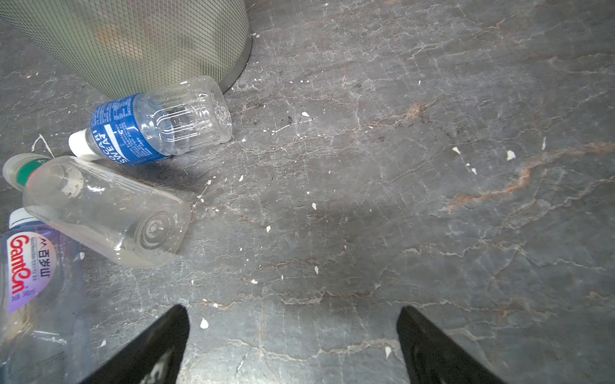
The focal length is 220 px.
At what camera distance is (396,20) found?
281 mm

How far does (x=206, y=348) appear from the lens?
0.189 metres

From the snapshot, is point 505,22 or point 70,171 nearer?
point 70,171

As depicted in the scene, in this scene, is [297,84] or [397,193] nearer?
[397,193]

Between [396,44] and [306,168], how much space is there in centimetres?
19.2

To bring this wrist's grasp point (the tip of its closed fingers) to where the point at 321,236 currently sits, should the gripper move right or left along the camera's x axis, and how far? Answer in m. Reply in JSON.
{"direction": "right", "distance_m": 0.027}

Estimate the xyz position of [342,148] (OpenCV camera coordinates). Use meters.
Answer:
(0.052, -0.044, 0.233)

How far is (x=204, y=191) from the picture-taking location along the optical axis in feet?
0.779

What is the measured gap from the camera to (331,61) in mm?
273

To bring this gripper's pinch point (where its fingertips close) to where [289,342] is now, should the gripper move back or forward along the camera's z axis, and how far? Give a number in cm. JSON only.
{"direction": "forward", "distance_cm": 8.8}

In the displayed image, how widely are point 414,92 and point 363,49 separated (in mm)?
85

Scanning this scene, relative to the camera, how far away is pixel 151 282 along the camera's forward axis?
0.213 meters

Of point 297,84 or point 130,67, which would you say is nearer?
point 130,67

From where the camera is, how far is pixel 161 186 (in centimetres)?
24.7

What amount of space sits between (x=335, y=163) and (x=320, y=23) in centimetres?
20.2

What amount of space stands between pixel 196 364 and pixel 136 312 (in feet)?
0.250

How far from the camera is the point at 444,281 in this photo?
0.182 meters

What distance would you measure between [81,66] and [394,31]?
34.7 centimetres

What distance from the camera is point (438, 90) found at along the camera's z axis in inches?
9.48

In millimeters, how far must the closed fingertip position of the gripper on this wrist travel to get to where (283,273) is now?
108

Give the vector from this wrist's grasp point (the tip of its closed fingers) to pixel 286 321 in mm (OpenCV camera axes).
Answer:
(-6, 55, 93)

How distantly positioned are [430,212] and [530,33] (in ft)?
0.800

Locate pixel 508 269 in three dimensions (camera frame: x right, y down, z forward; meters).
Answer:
(0.178, 0.060, 0.179)

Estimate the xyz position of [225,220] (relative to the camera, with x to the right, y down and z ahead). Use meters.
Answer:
(-0.072, 0.028, 0.224)

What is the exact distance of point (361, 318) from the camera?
0.593 feet
